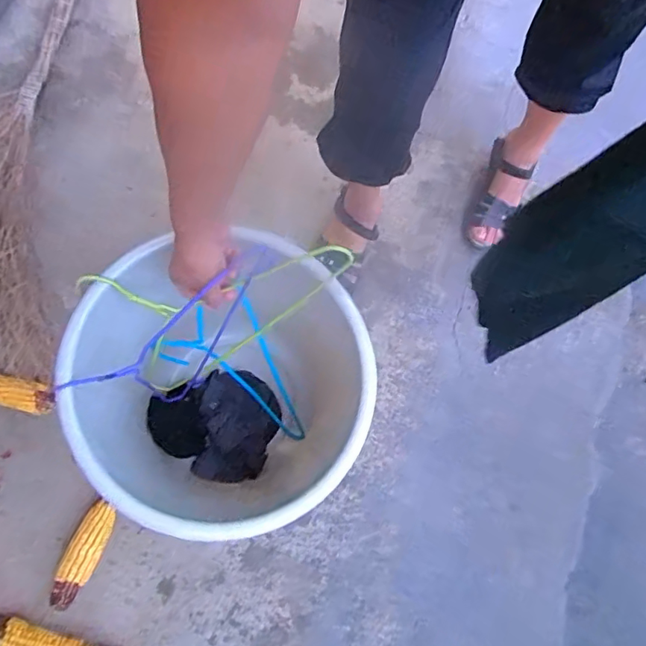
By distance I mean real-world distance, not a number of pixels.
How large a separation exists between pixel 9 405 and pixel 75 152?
1.508ft

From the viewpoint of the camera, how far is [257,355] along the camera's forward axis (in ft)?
2.870

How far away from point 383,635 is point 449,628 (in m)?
0.105

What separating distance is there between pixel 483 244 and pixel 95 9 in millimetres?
883

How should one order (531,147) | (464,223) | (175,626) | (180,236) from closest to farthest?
(180,236)
(175,626)
(531,147)
(464,223)

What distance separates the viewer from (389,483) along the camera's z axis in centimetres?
86.5

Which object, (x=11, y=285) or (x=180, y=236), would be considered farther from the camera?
(x=11, y=285)

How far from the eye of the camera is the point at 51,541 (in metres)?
0.781

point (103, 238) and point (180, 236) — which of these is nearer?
point (180, 236)

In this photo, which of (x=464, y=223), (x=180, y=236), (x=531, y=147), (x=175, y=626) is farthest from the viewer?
(x=464, y=223)

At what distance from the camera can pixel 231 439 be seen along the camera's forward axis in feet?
2.636

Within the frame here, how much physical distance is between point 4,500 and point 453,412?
0.733 metres

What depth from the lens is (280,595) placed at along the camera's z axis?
80.2 cm

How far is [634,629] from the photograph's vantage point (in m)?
0.909

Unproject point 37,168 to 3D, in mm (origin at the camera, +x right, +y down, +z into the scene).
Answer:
(-492, -267, 892)

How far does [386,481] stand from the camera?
86.7 cm

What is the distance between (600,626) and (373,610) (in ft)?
1.382

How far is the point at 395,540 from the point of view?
843mm

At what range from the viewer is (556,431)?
0.938m

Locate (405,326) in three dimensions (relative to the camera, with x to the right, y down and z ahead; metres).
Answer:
(0.151, 0.006, 0.946)

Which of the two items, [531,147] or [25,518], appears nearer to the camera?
[25,518]

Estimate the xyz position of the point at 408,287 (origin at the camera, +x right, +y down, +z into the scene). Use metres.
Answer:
(0.160, -0.067, 0.971)

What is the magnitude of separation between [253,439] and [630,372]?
0.772 meters
